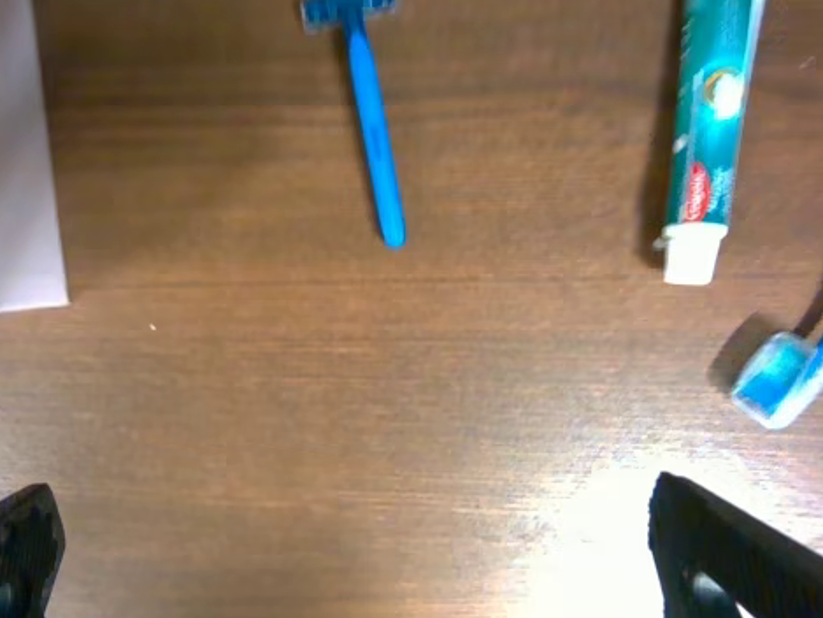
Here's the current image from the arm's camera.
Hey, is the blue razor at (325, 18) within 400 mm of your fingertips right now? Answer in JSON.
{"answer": true}
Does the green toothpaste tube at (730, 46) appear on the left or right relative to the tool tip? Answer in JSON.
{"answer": "right"}
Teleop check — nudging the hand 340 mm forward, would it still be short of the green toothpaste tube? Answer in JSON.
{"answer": false}
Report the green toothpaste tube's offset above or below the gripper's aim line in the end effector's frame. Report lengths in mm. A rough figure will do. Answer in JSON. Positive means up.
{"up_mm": 72}
